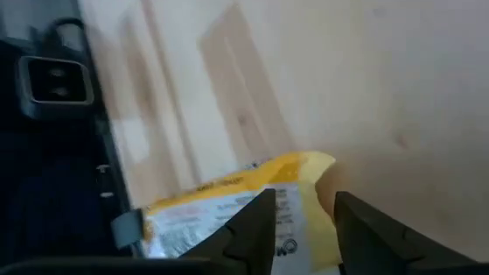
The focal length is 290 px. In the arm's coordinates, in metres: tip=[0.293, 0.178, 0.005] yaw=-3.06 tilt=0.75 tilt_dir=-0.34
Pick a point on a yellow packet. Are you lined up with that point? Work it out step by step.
Yellow packet: pixel (316, 258)
Going straight down, the gripper lands at: (307, 202)
Offset right in the picture ≈ 0.004 m
Offset up in the picture ≈ -0.020 m
Picture right, in the arm's axes = (cos(yaw), sin(yaw)) = (cos(-3.06), sin(-3.06)) = (-0.997, -0.082)
Picture up, in the arm's axes = (-sin(yaw), cos(yaw)) = (0.082, -0.997)
Move = offset right × picture right + offset up × picture up = 0.004 × (-0.997, -0.082) + (-0.020) × (0.082, -0.997) = (-0.006, 0.020) m
Goal = tip + move = (0.293, 0.178) + (-0.006, 0.020) = (0.287, 0.198) m
Distance to move = √((-0.006)² + 0.020²) = 0.021 m
Lined up (within 0.02 m)? 0.021 ≥ 0.02, so no
